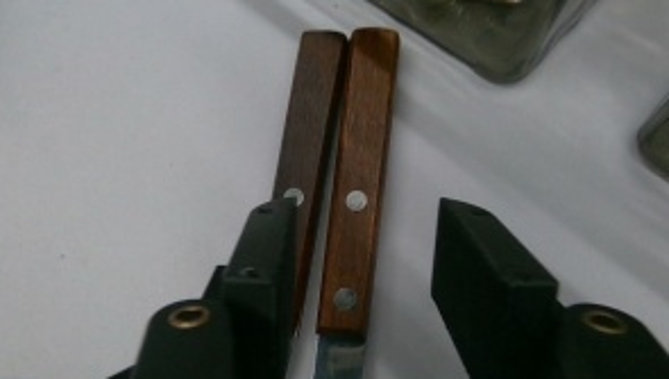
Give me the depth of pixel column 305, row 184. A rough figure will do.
14 cm

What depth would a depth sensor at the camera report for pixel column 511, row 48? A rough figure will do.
15 cm

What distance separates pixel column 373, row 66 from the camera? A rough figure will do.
15 cm

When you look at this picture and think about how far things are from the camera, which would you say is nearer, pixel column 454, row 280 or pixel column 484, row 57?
pixel column 454, row 280

